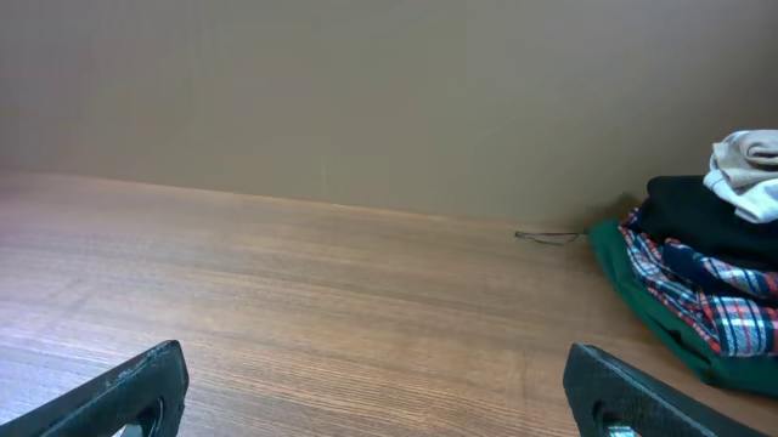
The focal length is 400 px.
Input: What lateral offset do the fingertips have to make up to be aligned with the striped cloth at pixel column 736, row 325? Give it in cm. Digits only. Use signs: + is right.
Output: 27.9
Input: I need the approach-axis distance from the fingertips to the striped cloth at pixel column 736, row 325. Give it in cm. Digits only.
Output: 17.8
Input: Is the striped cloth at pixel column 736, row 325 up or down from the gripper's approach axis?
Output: down
